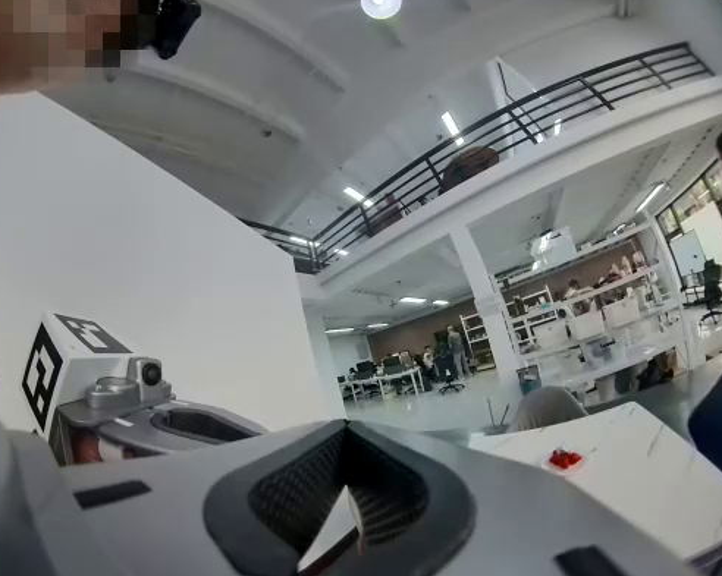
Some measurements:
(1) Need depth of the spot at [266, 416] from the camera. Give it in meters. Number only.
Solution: 0.90
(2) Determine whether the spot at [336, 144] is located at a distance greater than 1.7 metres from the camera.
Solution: yes
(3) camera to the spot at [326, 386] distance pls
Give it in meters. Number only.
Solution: 4.46
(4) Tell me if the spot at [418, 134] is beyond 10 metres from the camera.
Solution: no
